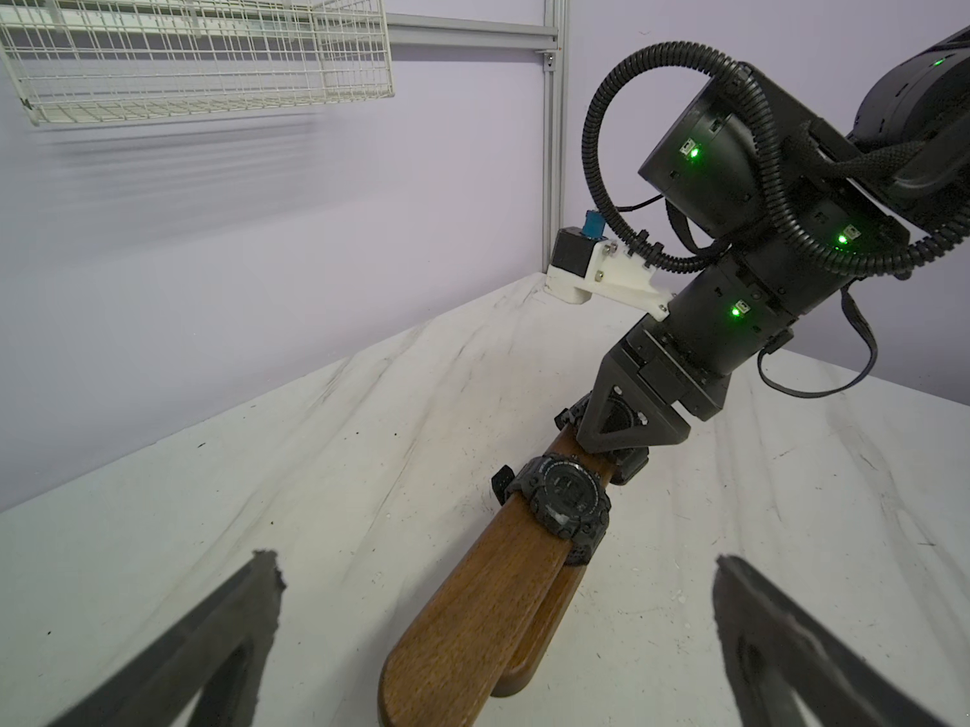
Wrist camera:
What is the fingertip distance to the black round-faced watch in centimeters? 20.0 centimetres.
